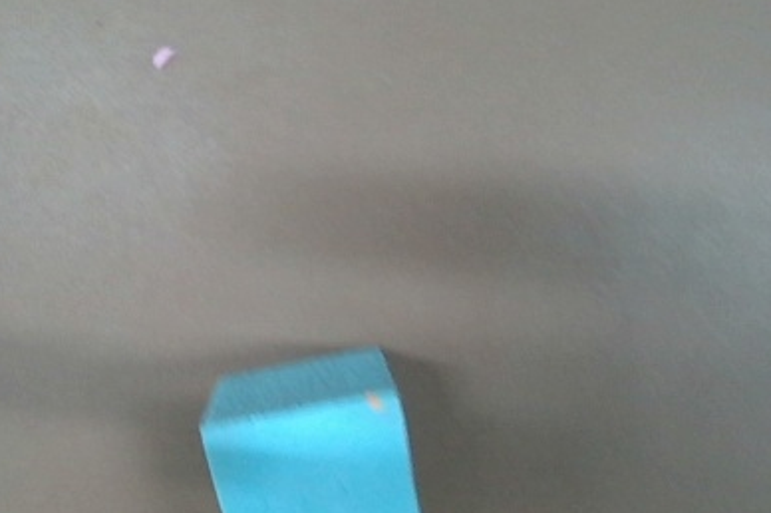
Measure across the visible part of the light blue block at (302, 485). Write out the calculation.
Physical size ≈ 5.8 cm
Edges: (219, 501), (412, 465)
Apparent size = √((412 - 219)² + (501 - 465)²) = 196 px
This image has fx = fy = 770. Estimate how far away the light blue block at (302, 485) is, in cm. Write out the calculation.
Distance = focal length × physical size / apparent size = 770 × 5.8 / 196 = 22.8 cm
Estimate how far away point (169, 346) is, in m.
0.279
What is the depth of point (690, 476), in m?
0.289
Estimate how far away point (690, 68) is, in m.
0.264
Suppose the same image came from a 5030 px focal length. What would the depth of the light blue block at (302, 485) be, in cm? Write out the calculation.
Distance = focal length × physical size / apparent size = 5030 × 5.8 / 196 = 148.8 cm
